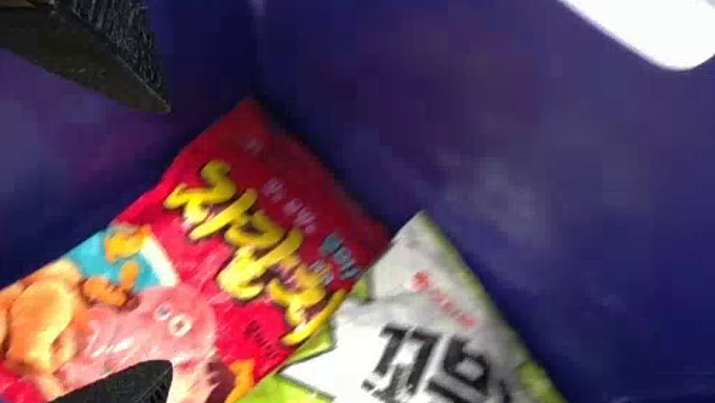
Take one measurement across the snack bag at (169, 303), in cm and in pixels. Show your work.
Physical size ~ 12.5 cm
Edges: (104, 231), (247, 390)
Size in the image = sqrt((247 - 104)**2 + (390 - 231)**2) = 214 px
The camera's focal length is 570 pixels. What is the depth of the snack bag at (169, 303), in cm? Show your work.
Distance from the camera = focal length * physical size / size in the image = 570 * 12.5 / 214 = 33.3 cm
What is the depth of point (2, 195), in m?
0.297
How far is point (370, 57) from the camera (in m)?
0.290
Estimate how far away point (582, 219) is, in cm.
25.9
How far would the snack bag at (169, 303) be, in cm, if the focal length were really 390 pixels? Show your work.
Distance from the camera = focal length * physical size / size in the image = 390 * 12.5 / 214 = 22.8 cm
